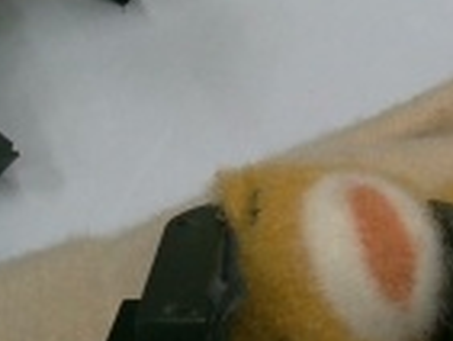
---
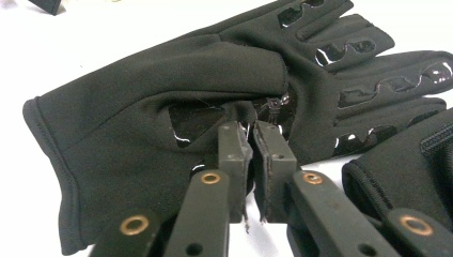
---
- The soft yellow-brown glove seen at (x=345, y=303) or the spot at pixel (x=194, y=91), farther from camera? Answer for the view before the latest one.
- the spot at pixel (x=194, y=91)
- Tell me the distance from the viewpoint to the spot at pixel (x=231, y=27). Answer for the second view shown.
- 5.4in
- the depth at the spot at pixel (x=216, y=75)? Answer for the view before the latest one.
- 10.3in
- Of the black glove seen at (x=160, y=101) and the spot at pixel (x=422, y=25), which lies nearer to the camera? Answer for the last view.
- the black glove seen at (x=160, y=101)
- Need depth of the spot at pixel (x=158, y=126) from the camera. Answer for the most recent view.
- 4.0in
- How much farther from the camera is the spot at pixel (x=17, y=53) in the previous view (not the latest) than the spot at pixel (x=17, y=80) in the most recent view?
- 5.8in
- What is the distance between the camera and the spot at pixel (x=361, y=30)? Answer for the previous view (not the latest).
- 10.5in
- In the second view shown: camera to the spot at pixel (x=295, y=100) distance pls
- 4.9in
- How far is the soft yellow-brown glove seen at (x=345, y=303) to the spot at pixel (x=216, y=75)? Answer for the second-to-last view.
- 7.2in
